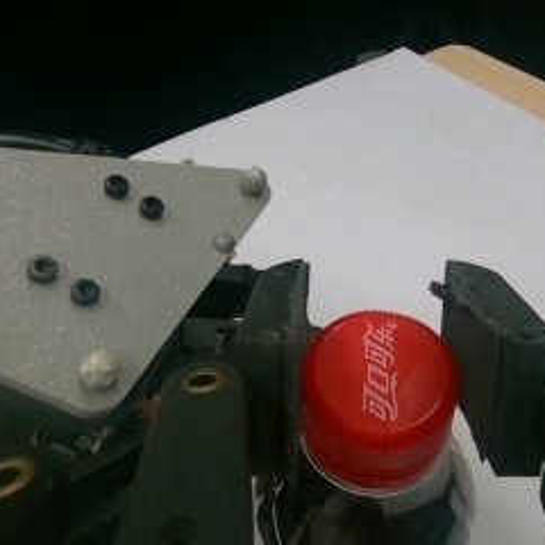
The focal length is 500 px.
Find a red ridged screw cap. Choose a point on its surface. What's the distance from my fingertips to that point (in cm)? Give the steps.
Where the fingertips would meet: pixel (372, 300), depth ≈ 11.2 cm
Red ridged screw cap: pixel (375, 393), depth ≈ 8.5 cm
Ahead = object depth - fingertip depth = 8.5 - 11.2 = -2.7 cm
Right of the fingertips ≈ -0.2 cm
Down from the fingertips ≈ 1.4 cm
Straight-line distance = √(ahead² + right² + down²) = √((-2.7)² + (-0.2)² + 1.4²) = 3.0 cm
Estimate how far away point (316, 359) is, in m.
0.08
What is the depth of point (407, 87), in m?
0.53
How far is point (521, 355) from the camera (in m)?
0.09
